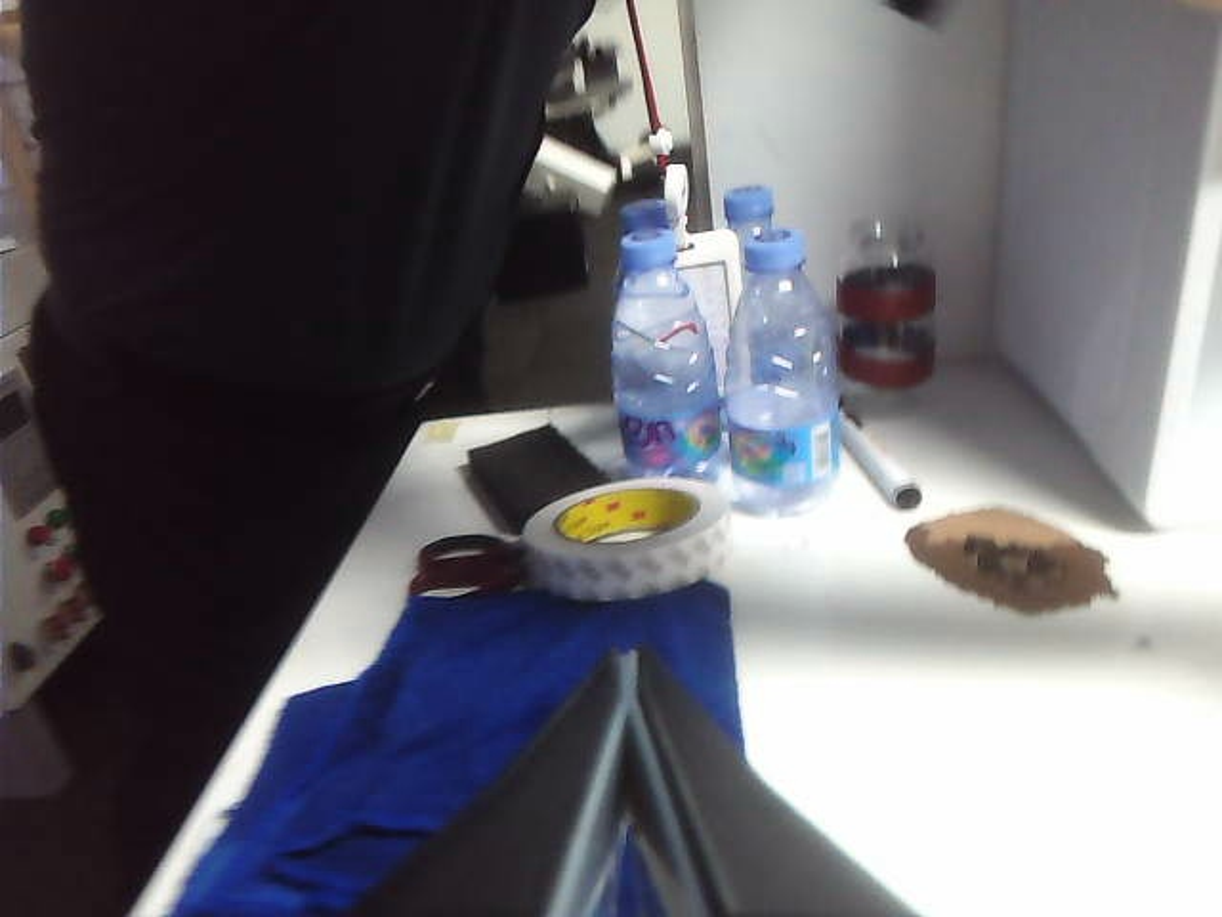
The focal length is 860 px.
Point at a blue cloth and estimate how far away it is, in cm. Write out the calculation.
Location: (379, 755)
Edge pixels: (231, 815), (728, 608)
Size in pixels = √((728 − 231)² + (815 − 608)²) = 538 px
True size ≈ 23.7 cm
Depth = focal length × true size / size in pixels = 860 × 23.7 / 538 = 37.9 cm
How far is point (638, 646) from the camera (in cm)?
40.1
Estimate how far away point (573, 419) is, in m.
0.659
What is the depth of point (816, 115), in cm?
58.6
